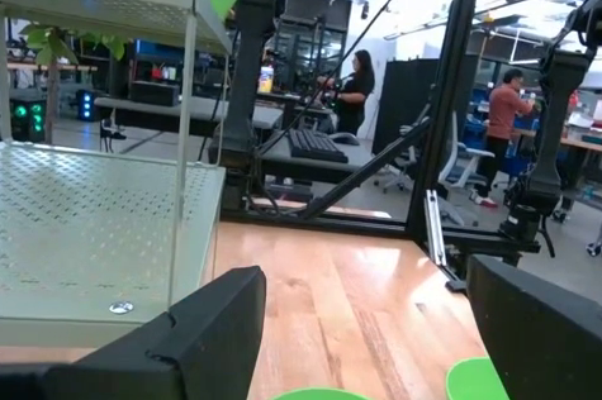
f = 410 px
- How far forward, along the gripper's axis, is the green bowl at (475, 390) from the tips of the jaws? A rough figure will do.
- 19 centimeters.
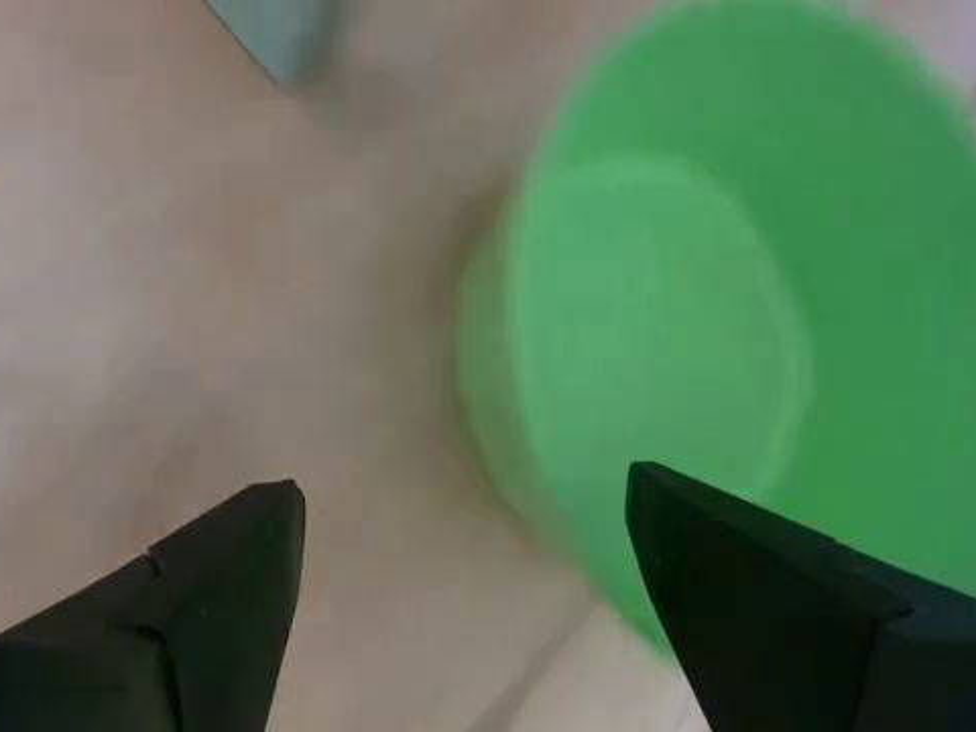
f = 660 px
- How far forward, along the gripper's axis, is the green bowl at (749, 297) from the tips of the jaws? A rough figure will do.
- 5 centimeters.
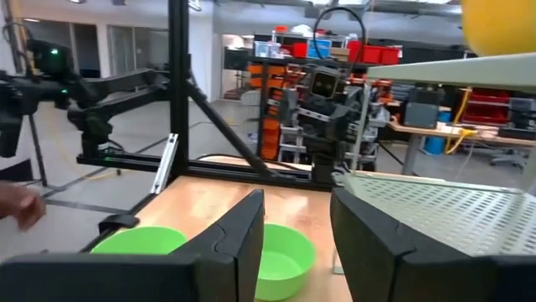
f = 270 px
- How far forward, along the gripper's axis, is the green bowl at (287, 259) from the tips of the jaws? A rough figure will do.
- 23 centimeters.
